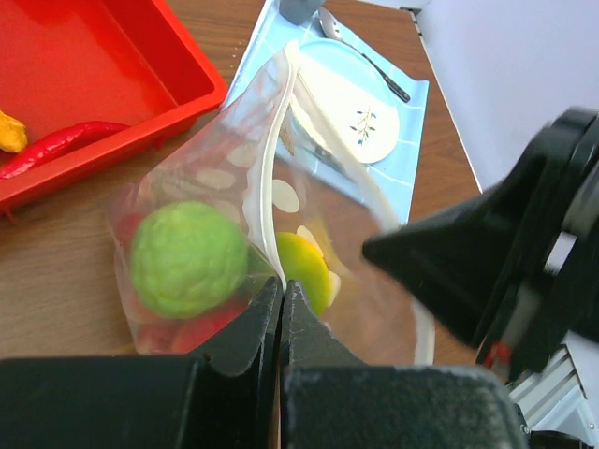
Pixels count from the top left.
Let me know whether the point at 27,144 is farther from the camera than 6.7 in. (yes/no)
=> Yes.
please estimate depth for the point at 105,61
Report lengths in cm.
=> Its depth is about 39.2 cm.
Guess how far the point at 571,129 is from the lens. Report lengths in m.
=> Roughly 0.119 m from the viewpoint.
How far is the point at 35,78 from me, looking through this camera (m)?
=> 0.353 m from the camera.
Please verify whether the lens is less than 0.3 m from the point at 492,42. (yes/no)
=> No.
